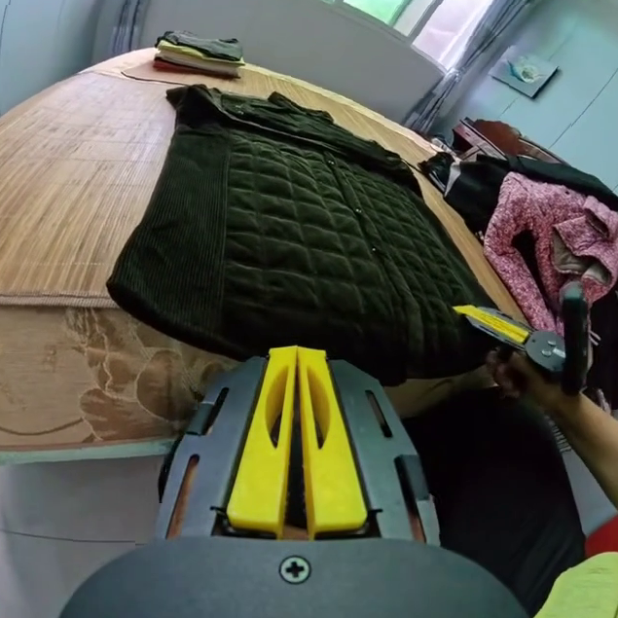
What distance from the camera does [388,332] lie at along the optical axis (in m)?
0.272

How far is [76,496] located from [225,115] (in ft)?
2.642

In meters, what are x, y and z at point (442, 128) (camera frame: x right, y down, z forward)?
(1.145, -1.591, 1.988)

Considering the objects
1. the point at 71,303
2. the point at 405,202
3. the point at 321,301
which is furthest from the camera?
the point at 405,202

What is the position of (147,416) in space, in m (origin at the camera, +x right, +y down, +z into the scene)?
(-0.140, 0.088, 0.200)

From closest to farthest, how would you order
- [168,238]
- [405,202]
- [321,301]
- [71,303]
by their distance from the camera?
[71,303] → [168,238] → [321,301] → [405,202]

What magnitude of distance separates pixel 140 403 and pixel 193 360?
0.062 metres

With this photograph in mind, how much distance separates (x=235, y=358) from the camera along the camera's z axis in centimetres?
19.9

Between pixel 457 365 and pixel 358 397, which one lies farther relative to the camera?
pixel 457 365

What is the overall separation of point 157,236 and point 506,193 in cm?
83.7

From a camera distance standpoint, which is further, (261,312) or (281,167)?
(281,167)

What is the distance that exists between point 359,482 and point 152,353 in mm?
175

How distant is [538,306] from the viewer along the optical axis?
1.813 ft

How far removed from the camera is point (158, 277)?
17.5 centimetres

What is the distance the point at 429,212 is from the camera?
0.540 metres

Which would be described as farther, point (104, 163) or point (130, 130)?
point (130, 130)

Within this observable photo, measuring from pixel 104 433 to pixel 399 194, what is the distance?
614mm

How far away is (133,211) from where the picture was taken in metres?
0.224

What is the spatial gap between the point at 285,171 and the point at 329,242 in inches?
5.62

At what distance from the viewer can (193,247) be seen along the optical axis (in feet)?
0.693

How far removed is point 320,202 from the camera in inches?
13.93

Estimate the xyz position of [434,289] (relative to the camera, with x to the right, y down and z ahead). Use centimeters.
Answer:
(17.1, -3.1, 35.7)

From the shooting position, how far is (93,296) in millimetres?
161
